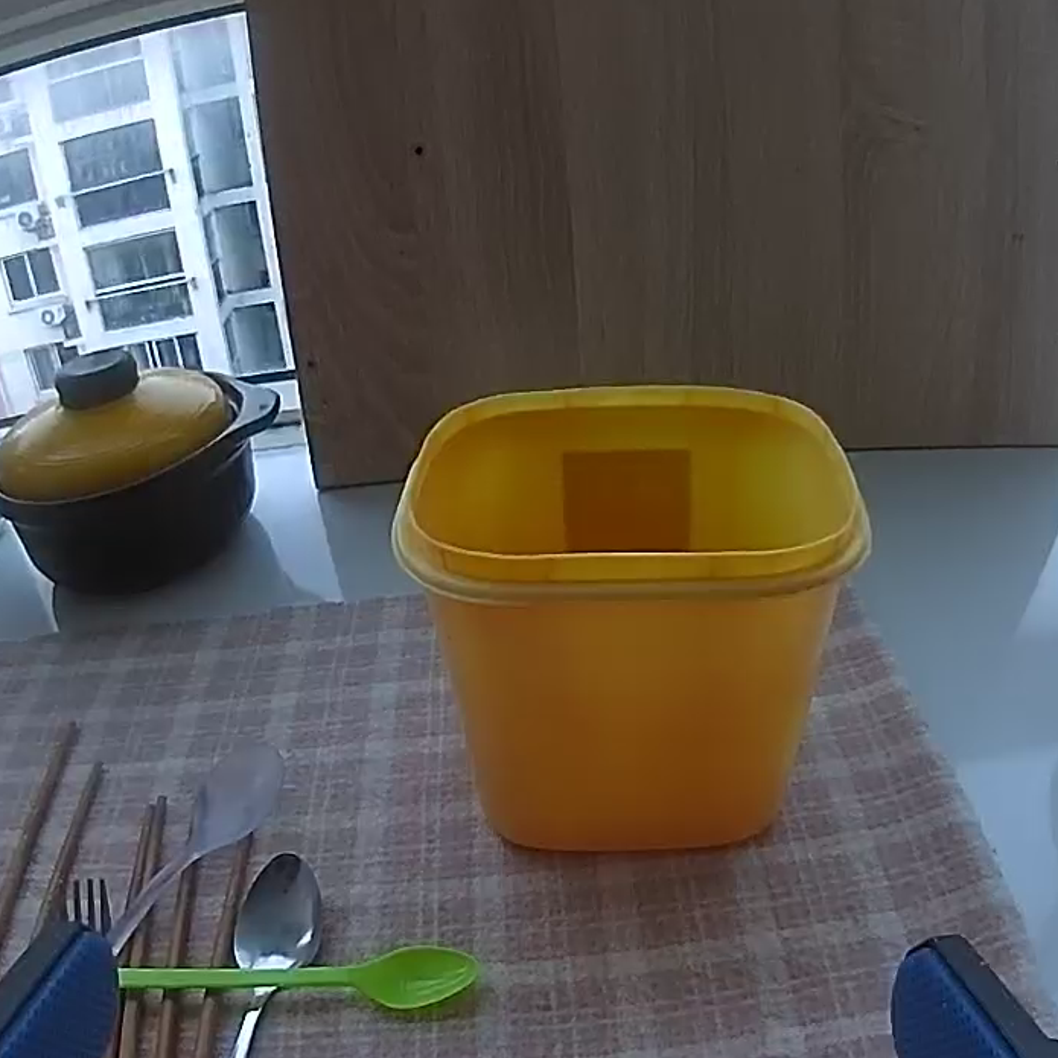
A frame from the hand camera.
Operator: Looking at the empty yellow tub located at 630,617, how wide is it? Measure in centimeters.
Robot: Around 12 centimeters.
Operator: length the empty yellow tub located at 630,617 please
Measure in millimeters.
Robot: Around 174 millimeters.
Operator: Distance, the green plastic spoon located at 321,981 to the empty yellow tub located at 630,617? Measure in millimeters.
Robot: Around 165 millimeters.
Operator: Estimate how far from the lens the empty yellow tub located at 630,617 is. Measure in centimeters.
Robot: Around 27 centimeters.
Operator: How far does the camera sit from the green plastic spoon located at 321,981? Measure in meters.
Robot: Around 0.31 meters.
